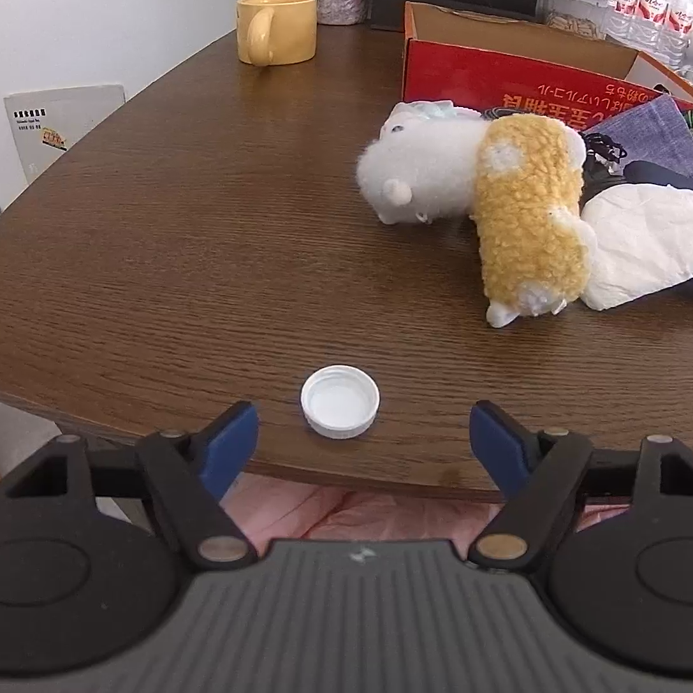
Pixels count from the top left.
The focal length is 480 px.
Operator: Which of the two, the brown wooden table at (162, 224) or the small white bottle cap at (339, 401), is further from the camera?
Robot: The brown wooden table is deeper.
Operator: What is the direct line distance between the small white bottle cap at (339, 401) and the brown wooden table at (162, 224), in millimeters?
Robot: About 165 mm.
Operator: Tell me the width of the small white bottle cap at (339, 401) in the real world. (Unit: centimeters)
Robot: I'd say 3.0 cm.
